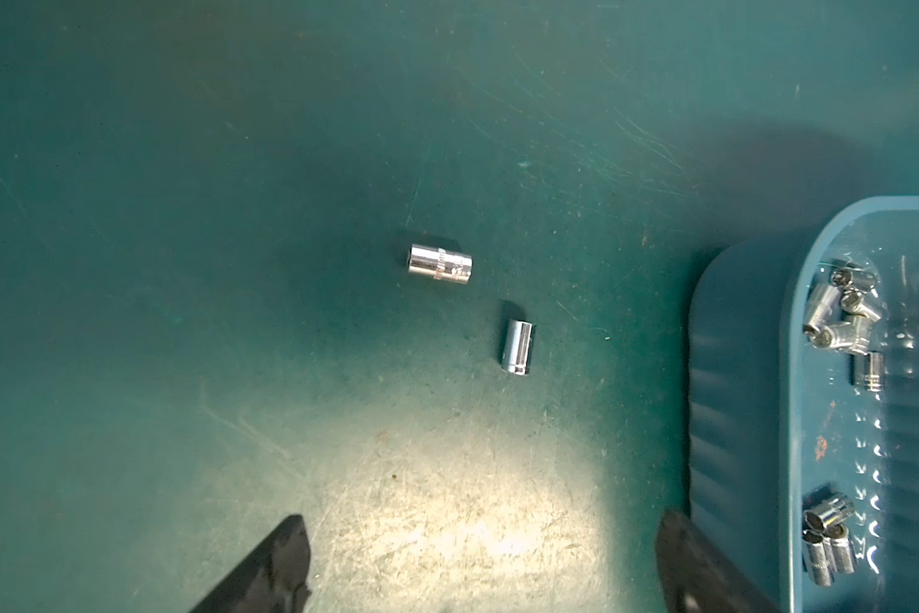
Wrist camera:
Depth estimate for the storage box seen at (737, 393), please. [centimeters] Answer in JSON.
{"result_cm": 16.7}
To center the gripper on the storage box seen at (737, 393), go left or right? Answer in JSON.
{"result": "right"}
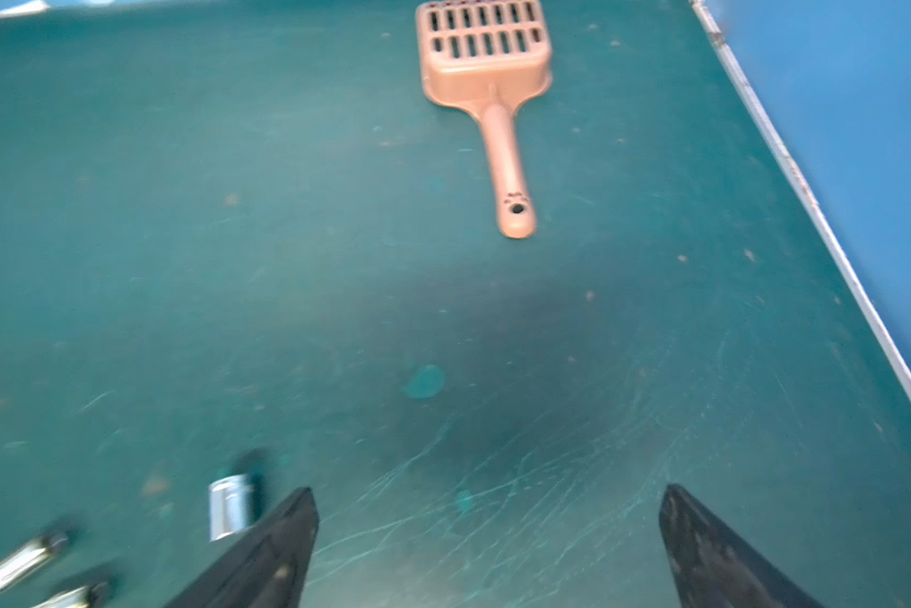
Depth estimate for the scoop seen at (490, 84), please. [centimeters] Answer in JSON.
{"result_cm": 24.0}
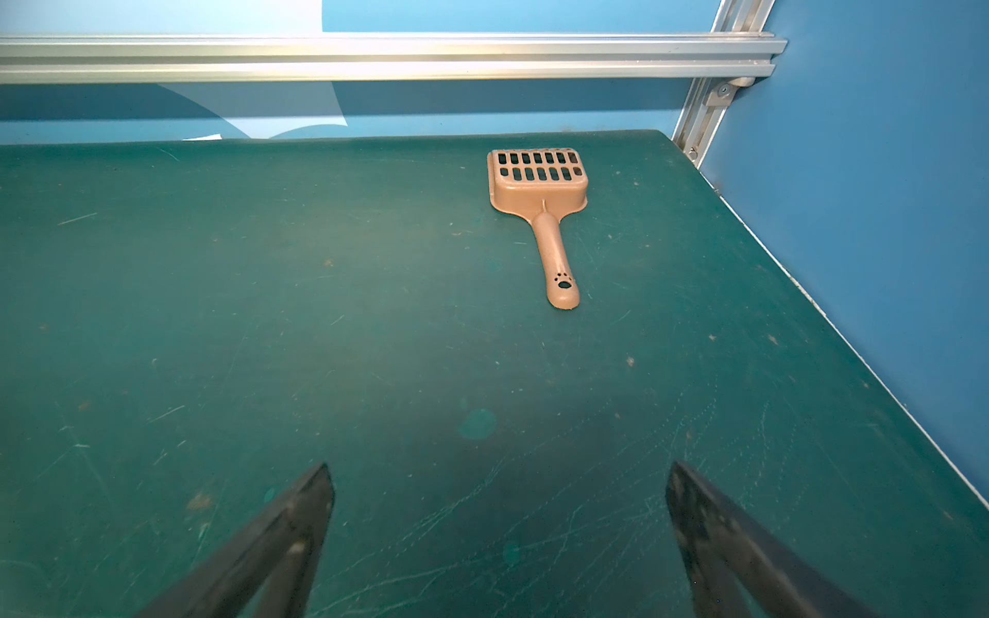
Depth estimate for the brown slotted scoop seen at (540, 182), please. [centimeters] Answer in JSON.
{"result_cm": 30.6}
